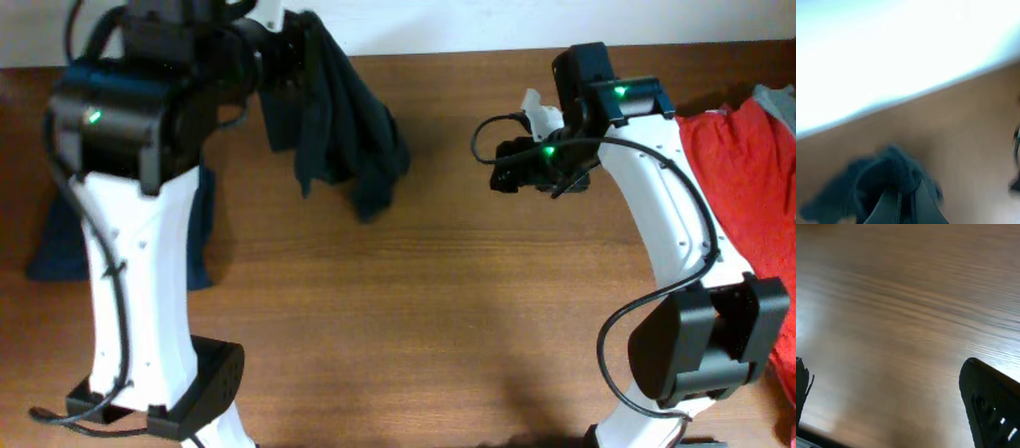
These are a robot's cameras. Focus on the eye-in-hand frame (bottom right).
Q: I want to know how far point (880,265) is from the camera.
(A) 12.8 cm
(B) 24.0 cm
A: B
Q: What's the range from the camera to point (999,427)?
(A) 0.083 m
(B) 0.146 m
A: A
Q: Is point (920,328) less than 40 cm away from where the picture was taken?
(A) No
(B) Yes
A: B
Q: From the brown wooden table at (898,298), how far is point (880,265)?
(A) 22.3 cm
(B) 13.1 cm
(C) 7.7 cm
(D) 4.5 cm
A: D
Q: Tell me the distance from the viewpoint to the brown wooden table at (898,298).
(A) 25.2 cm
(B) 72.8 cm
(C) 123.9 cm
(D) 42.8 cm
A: A
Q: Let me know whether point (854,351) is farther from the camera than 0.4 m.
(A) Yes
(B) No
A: B
